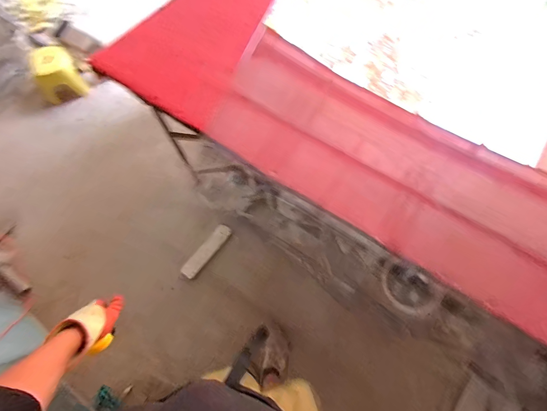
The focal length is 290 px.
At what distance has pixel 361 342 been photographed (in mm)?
1564

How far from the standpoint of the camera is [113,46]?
112.5 centimetres

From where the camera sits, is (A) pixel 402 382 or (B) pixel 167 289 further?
(B) pixel 167 289

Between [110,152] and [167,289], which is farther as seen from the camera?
[110,152]

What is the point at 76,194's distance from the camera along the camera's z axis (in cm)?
202.5

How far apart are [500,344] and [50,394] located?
1.671 meters

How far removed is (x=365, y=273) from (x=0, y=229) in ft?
6.994

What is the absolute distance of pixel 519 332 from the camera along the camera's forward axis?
1299 millimetres

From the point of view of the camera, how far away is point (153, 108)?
1.342 m

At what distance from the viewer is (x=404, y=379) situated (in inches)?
56.65

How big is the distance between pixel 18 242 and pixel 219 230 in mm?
1268

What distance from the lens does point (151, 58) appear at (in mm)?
1257

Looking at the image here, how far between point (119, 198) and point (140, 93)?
3.355ft

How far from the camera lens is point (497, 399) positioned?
1353 mm

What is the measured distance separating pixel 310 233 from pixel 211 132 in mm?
785

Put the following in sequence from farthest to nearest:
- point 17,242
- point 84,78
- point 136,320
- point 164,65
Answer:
point 84,78 → point 17,242 → point 136,320 → point 164,65

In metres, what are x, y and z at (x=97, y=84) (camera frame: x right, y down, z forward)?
(-1.239, -0.853, 2.060)

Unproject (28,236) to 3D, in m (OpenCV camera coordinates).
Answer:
(-1.529, 0.193, 1.824)

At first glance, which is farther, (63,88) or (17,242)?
(63,88)

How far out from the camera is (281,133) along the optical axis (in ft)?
8.305

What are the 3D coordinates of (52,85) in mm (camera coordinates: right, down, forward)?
(-1518, -825, 2008)

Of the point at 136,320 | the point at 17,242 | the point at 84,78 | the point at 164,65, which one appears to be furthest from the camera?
the point at 84,78

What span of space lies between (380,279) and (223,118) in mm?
1224
